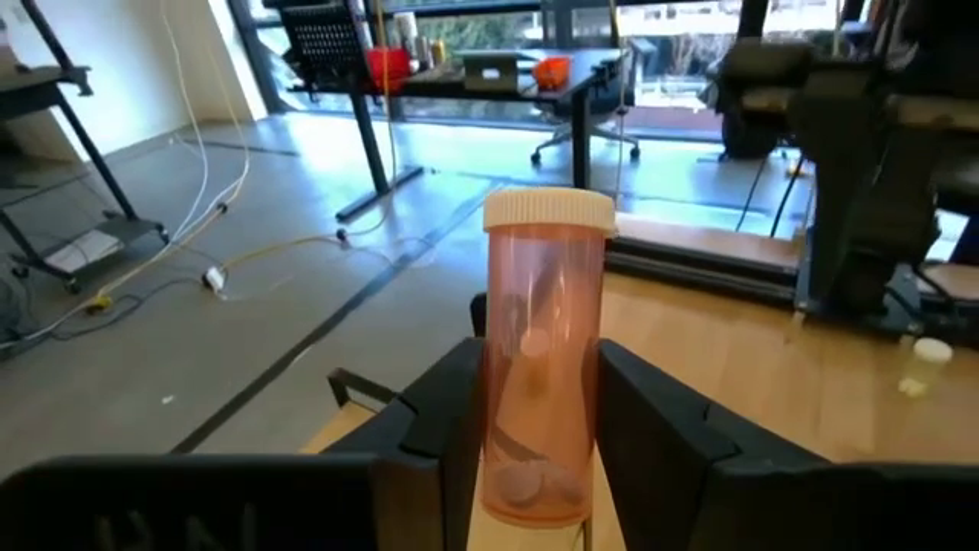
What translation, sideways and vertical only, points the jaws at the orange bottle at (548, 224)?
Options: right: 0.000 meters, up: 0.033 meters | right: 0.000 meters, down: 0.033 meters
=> right: 0.000 meters, up: 0.033 meters
